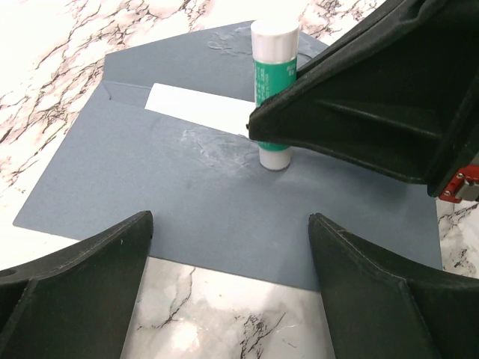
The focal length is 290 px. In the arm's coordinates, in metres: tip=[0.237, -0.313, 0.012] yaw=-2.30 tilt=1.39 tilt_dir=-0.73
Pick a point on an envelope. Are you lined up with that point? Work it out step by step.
Envelope: at (230, 216)
Spot straight below the gripper: (229, 223)
Error right in the picture ≈ 0.000 m
Error up in the picture ≈ 0.004 m
Picture right, in the arm's axes = (cos(yaw), sin(yaw)) = (cos(-2.30), sin(-2.30)) = (-0.666, -0.746)
Picture up, in the arm's axes = (-sin(yaw), cos(yaw)) = (0.746, -0.666)
Move = error right × picture right + error up × picture up = 0.000 × (-0.666, -0.746) + 0.004 × (0.746, -0.666) = (0.003, -0.003) m
New position = tip + move = (0.237, -0.313) + (0.003, -0.003) = (0.240, -0.316) m
Length of the move = √(0.003² + (-0.003)²) = 0.004 m
Lined up (within 0.02 m)? 0.004 < 0.02, so yes
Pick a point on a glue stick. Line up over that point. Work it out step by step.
Glue stick: at (275, 35)
Spot straight below the gripper: (229, 223)
Error right in the picture ≈ 0.019 m
Error up in the picture ≈ 0.048 m
Picture right, in the arm's axes = (cos(yaw), sin(yaw)) = (cos(-2.30), sin(-2.30)) = (-0.666, -0.746)
Picture up, in the arm's axes = (-sin(yaw), cos(yaw)) = (0.746, -0.666)
Move = error right × picture right + error up × picture up = 0.019 × (-0.666, -0.746) + 0.048 × (0.746, -0.666) = (0.023, -0.046) m
New position = tip + move = (0.237, -0.313) + (0.023, -0.046) = (0.260, -0.359) m
Length of the move = √(0.023² + (-0.046)²) = 0.051 m
Lined up to begin with (within 0.02 m)? 0.051 ≥ 0.02, so no
